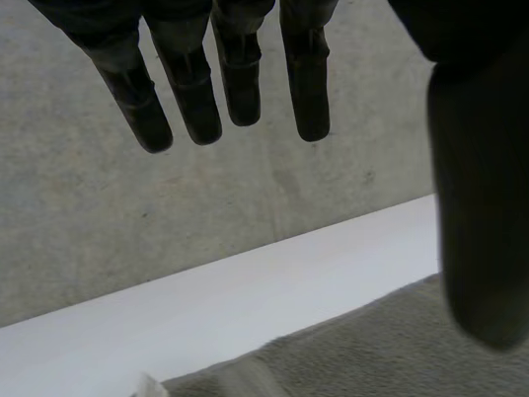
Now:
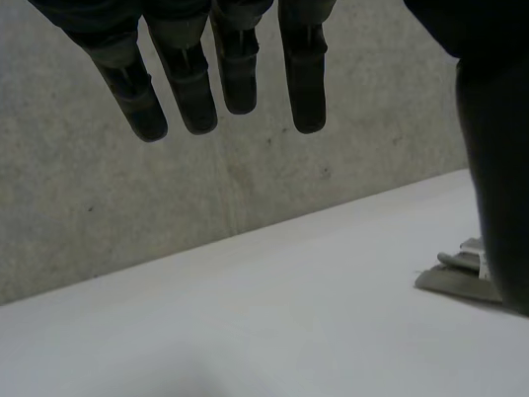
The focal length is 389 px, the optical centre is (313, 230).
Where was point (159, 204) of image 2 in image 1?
[208, 210]
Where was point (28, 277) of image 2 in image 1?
[86, 281]
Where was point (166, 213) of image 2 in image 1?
[214, 219]
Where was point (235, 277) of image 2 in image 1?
[288, 288]
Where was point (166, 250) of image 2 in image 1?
[214, 255]
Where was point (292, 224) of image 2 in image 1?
[336, 230]
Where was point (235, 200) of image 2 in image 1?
[280, 206]
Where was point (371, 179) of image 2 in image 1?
[413, 183]
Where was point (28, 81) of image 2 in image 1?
[89, 91]
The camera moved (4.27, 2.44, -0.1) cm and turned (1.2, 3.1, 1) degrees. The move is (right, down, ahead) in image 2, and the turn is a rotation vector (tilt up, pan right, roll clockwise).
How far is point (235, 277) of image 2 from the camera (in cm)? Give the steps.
In image 1: (288, 288)
Lens distortion: small
Corrected for the turn = (288, 288) rotated by (-1.2, -3.1, -1) degrees = (268, 297)
Parallax in x = 268 - 235 = 33 px
Pixels from centre = 268 - 313 = -45 px
Depth = (focal length * move right - pixels from centre * move ahead) / parallax = (389 * 4.27 - (-45) * (-0.1)) / 33 = (1661.03 - 4.5) / 33 = 1656.53 / 33 = 50.2 cm
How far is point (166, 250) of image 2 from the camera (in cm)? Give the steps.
In image 1: (214, 255)
Lens distortion: small
Corrected for the turn = (214, 255) rotated by (-1.2, -3.1, -1) degrees = (192, 266)
Parallax in x = 192 - 166 = 26 px
Pixels from centre = 192 - 313 = -121 px
Depth = (focal length * move right - pixels from centre * move ahead) / parallax = (389 * 4.27 - (-121) * (-0.1)) / 26 = (1661.03 - 12.1) / 26 = 1648.93 / 26 = 63.4 cm
